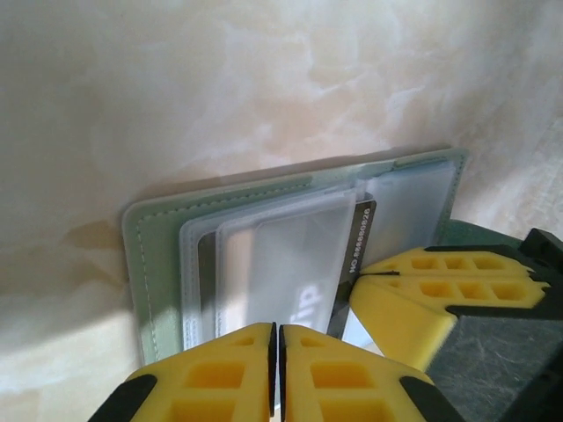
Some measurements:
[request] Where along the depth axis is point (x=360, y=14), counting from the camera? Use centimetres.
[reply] approximately 10.1 centimetres
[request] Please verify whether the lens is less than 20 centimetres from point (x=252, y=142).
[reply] yes
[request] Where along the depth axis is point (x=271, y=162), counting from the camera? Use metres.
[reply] approximately 0.104 metres
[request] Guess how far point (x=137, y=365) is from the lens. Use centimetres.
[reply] approximately 10.4 centimetres
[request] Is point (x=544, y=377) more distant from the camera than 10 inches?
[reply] no
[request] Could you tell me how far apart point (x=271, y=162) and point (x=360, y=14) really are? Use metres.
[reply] approximately 0.051 metres
